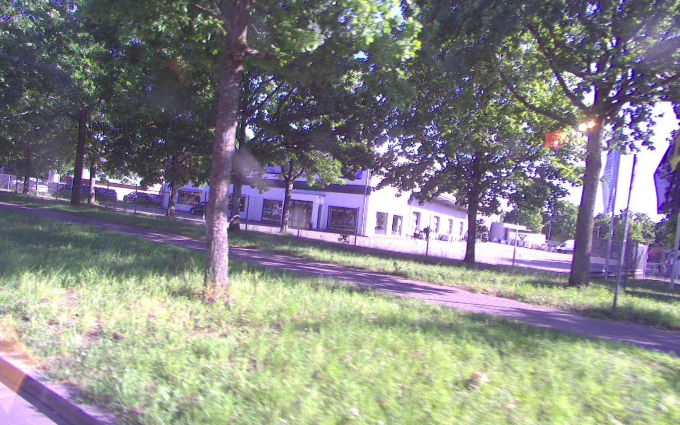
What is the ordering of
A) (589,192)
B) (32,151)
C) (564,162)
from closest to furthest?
(589,192)
(564,162)
(32,151)

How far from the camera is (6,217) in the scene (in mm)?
13094

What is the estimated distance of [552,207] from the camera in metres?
15.2

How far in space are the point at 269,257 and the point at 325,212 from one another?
25.9 m

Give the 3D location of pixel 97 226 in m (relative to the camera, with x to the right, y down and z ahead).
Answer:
(-8.79, 0.49, 14.96)

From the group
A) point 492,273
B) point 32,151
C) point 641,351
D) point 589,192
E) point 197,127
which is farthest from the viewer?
point 32,151

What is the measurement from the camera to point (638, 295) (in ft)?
36.9

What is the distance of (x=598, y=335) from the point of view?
6.05 m

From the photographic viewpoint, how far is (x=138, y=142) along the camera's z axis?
25.6 meters

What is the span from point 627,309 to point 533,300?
65.4 inches

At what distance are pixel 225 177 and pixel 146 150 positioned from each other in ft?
65.6

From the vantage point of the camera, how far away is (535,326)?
19.8ft

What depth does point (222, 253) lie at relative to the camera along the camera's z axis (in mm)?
5629

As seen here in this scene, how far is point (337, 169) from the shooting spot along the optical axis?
21.5 meters

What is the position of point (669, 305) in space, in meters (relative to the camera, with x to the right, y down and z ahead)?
(7.74, 2.10, 9.45)

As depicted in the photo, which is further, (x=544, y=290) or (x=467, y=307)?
(x=544, y=290)

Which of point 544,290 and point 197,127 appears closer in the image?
point 544,290

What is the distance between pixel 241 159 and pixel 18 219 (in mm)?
7374

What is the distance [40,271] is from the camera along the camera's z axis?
20.9ft

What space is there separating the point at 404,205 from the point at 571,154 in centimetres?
2829

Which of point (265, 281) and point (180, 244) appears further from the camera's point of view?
point (180, 244)

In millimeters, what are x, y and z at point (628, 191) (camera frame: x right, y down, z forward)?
(5348, -375, 7528)

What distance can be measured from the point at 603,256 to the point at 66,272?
19478 mm
